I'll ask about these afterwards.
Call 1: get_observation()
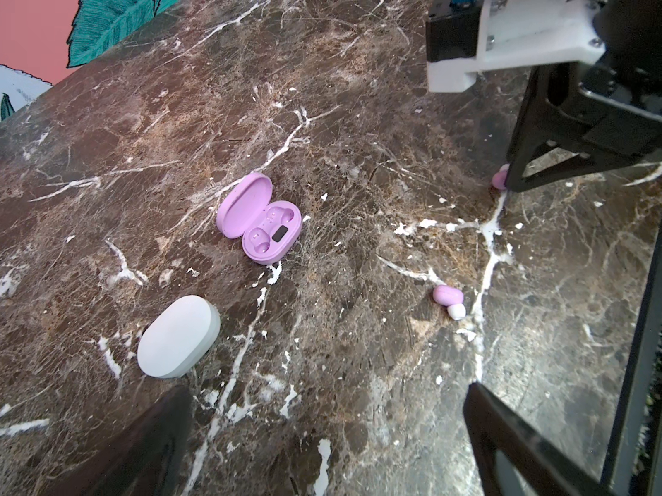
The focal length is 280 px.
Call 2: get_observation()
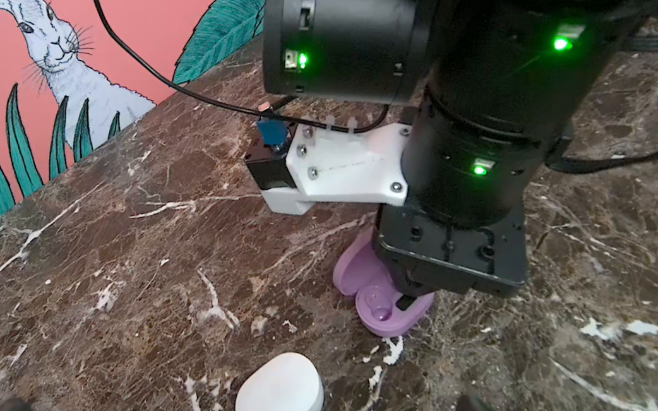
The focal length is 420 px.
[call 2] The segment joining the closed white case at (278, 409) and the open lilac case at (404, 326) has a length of 9.9 centimeters.
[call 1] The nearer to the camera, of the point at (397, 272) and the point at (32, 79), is the point at (397, 272).
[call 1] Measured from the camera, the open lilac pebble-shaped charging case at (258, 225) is 24.6 centimeters away.
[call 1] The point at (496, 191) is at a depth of 26.3 centimeters.
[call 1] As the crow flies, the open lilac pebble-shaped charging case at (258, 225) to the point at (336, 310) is 9.8 centimeters.
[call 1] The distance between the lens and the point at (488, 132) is 29.3 centimeters.
